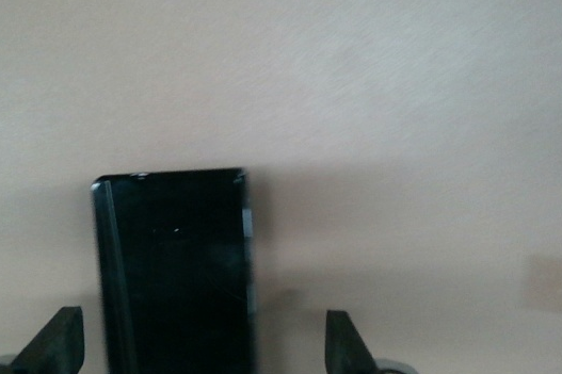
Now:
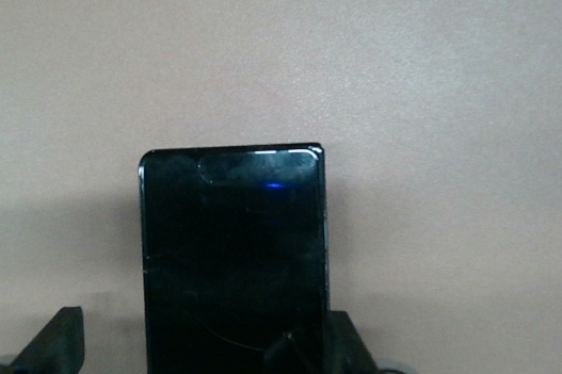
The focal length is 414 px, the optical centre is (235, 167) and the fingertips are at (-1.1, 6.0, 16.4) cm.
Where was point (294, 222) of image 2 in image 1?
[220, 236]
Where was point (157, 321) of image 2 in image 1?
[111, 319]
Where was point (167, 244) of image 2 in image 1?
[117, 255]
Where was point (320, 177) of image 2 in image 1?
[242, 197]
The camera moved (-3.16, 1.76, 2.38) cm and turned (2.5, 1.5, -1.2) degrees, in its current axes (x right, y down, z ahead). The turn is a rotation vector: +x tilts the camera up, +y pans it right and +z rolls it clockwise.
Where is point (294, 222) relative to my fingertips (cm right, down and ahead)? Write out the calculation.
Same point in image 1: (220, 236)
Lens distortion: small
With the camera's turn undone = (220, 236) rotated by (-2.5, -1.5, 1.2) degrees = (207, 254)
Disparity in x = 207 - 294 = -87 px
Pixels from centre = 207 - 235 = -28 px
Depth = (focal length × move right - pixels from centre × move ahead) / disparity = (414 × (-3.16) - (-28) × 2.38) / (-87) = (-1308.24 - (-66.64)) / (-87) = -1241.6 / (-87) = 14.3 cm
Right of the camera = (x - centre x) × depth / focal length = (294 - 235) × 14.3 / 414 = 2.0 cm
Down from the camera = (y - centre y) × depth / focal length = (222 - 167) × 14.3 / 414 = 1.9 cm
Offset = (right, down, depth) - fingertips = (2.0, 1.9, 14.3) - (-1.1, 6.0, 16.4) = (3.1, -4.1, -2.1) cm
Between the fingers? no
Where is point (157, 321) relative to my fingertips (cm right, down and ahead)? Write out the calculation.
Same point in image 1: (111, 319)
Lens distortion: small
With the camera's turn undone = (111, 319) rotated by (-2.5, -1.5, 1.2) degrees = (93, 338)
Disparity in x = 93 - 157 = -64 px
Pixels from centre = 93 - 235 = -142 px
Depth = (focal length × move right - pixels from centre × move ahead) / disparity = (414 × (-3.16) - (-142) × 2.38) / (-64) = (-1308.24 - (-337.96)) / (-64) = -970.28 / (-64) = 15.2 cm
Right of the camera = (x - centre x) × depth / focal length = (157 - 235) × 15.2 / 414 = -2.9 cm
Down from the camera = (y - centre y) × depth / focal length = (321 - 167) × 15.2 / 414 = 5.7 cm
Offset = (right, down, depth) - fingertips = (-2.9, 5.7, 15.2) - (-1.1, 6.0, 16.4) = (-1.8, -0.3, -1.2) cm
Between the fingers? yes
